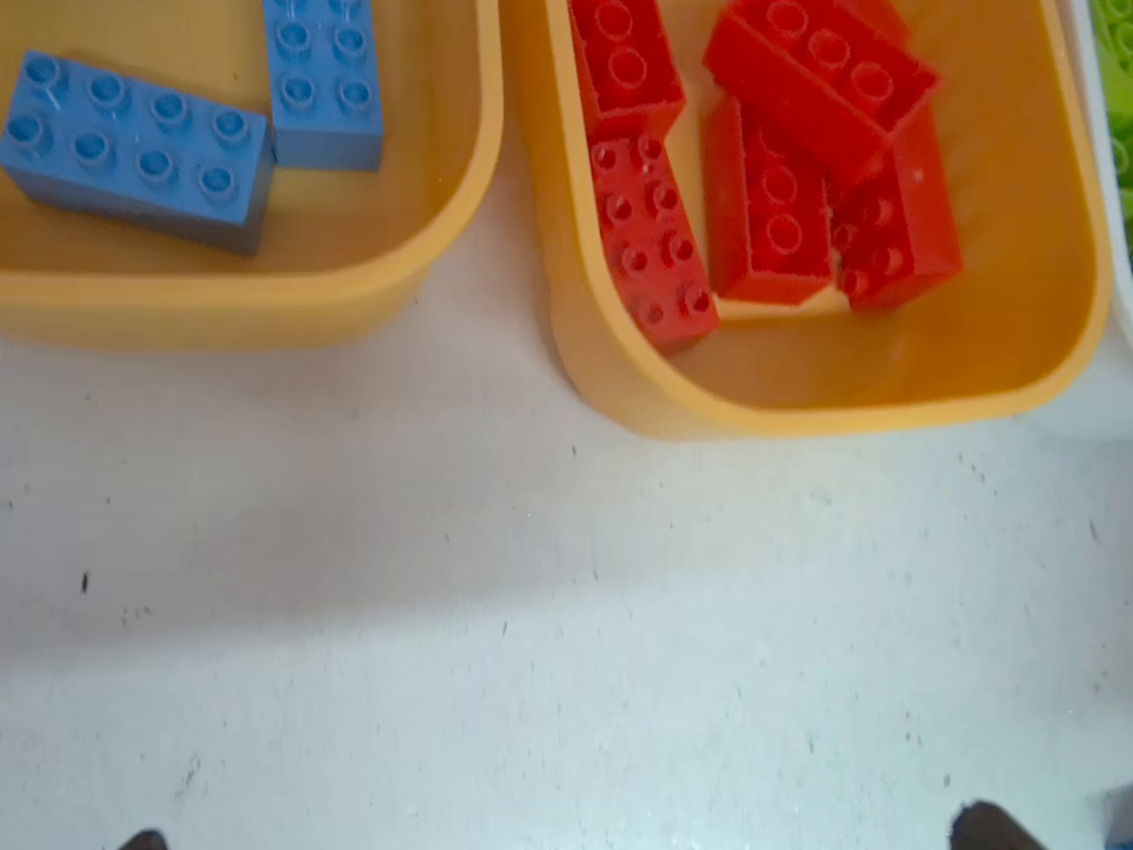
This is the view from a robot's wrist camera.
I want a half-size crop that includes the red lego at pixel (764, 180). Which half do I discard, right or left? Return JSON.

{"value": "left"}

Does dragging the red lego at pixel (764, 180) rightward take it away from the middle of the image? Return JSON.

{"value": "yes"}

